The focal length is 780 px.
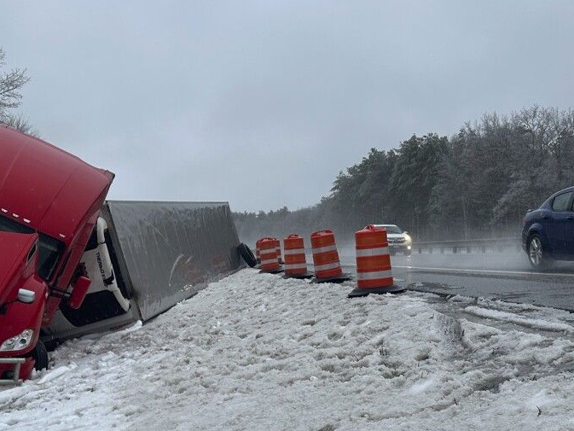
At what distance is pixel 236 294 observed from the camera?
15.8 m

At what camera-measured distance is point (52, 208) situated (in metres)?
10.0

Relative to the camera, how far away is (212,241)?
20418mm

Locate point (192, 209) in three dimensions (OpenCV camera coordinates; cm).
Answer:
(-226, -14, 1842)

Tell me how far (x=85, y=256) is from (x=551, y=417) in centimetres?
824

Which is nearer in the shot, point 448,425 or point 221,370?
point 448,425

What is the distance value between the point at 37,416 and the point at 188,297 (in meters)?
9.17

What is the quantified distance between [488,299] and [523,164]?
6203 cm

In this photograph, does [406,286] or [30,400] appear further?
[406,286]

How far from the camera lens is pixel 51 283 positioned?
964cm

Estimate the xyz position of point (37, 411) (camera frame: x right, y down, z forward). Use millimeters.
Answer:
(-2419, 1898, 7403)

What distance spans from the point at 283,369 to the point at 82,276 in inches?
185

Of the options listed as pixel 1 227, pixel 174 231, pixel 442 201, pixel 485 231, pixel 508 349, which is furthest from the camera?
pixel 442 201

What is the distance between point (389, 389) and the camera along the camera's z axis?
551cm

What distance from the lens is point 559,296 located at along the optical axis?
1036 cm

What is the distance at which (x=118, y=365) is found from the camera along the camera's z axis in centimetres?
948

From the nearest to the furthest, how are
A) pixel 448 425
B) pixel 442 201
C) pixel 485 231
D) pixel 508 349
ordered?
pixel 448 425, pixel 508 349, pixel 485 231, pixel 442 201

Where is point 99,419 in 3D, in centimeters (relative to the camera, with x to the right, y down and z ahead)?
(-164, 178, 672)

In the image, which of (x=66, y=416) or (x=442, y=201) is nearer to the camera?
(x=66, y=416)

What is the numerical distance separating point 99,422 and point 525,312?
4714 millimetres

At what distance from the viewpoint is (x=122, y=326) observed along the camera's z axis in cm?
1211

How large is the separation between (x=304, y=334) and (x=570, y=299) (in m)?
3.49

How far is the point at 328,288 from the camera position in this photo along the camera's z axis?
12963mm
